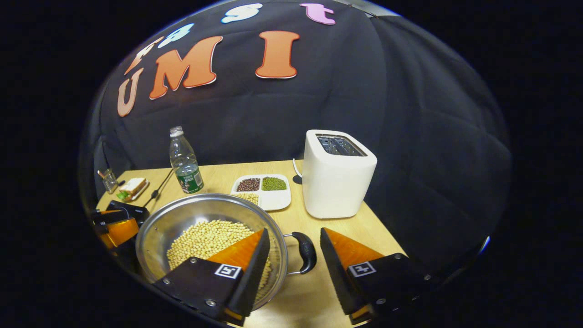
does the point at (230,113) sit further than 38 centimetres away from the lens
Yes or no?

yes

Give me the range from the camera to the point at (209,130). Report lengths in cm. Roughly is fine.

It's roughly 51 centimetres from the lens.

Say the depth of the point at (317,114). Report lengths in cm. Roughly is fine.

Approximately 59 centimetres.

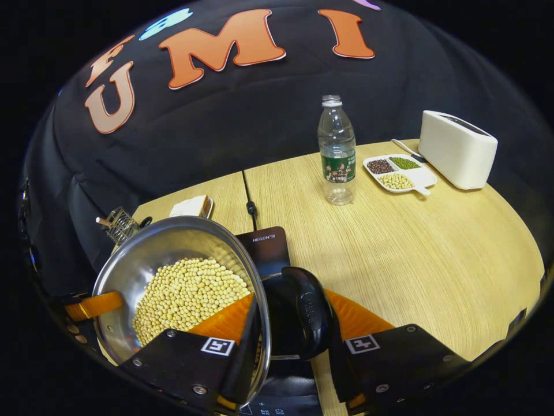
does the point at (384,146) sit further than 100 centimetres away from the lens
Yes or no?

no

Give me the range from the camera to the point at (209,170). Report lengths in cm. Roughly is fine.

It's roughly 59 centimetres from the lens.

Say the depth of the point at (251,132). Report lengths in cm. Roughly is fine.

Approximately 52 centimetres.

